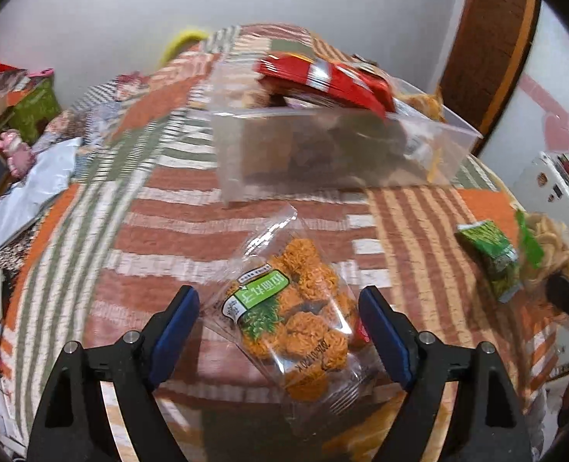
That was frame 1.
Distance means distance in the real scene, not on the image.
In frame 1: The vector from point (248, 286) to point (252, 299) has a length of 0.007 meters.
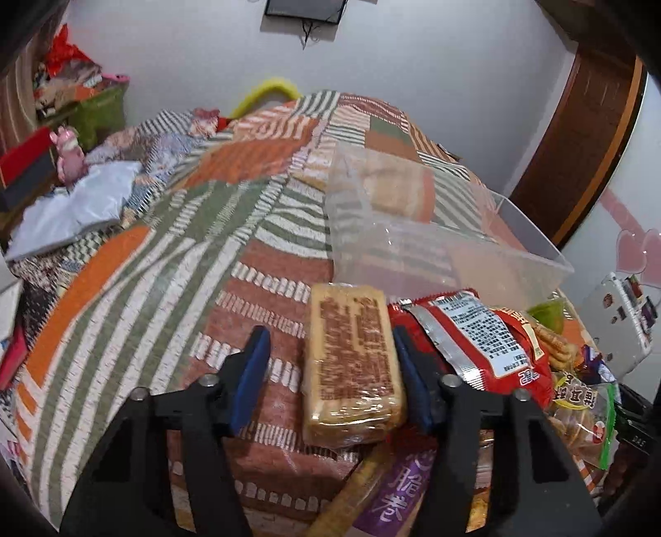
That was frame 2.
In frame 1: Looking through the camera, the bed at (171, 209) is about 0.174 meters away.
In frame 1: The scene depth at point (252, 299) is 0.103 meters.
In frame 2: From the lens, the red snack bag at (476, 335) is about 0.112 meters away.
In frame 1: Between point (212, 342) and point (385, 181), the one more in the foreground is point (212, 342).
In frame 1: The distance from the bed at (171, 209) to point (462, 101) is 2.318 meters.
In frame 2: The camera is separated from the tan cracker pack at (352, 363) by 0.096 meters.
